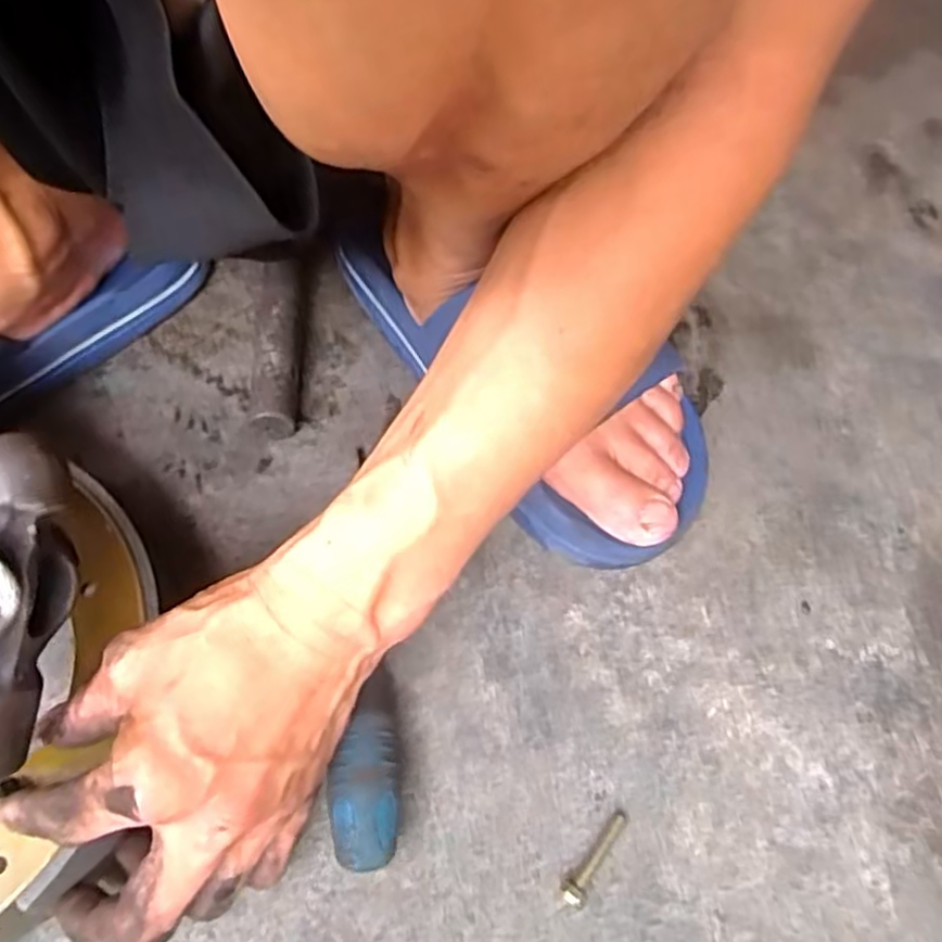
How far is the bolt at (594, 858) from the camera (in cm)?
30.7
